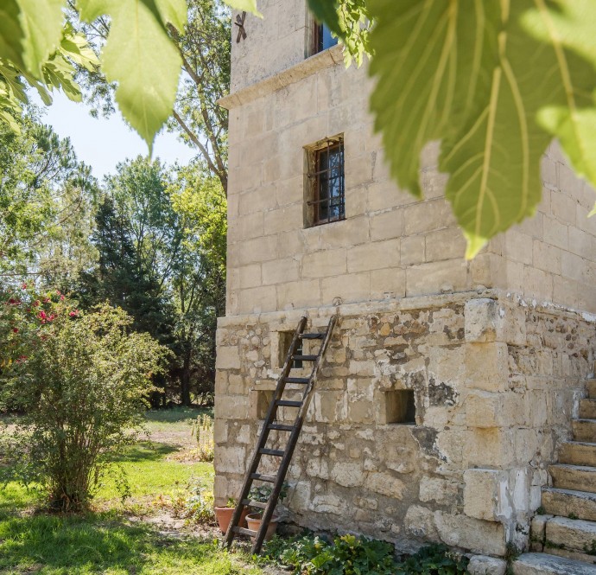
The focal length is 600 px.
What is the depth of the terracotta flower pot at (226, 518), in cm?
596.5
